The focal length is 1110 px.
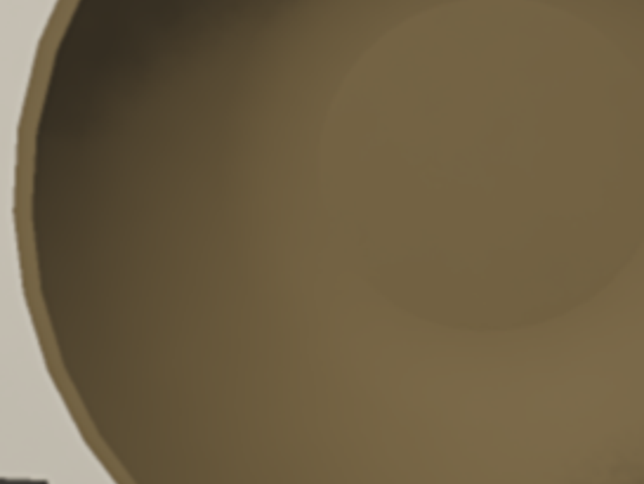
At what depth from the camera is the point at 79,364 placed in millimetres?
186

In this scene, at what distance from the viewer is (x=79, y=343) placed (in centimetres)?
18.6

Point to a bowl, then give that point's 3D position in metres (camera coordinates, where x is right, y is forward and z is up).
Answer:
[517, 178], at (0.037, 0.211, 0.012)

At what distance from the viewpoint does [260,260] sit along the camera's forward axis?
214mm

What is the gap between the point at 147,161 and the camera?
0.639 ft

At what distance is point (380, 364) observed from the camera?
0.222 meters

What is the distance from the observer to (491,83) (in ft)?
0.673
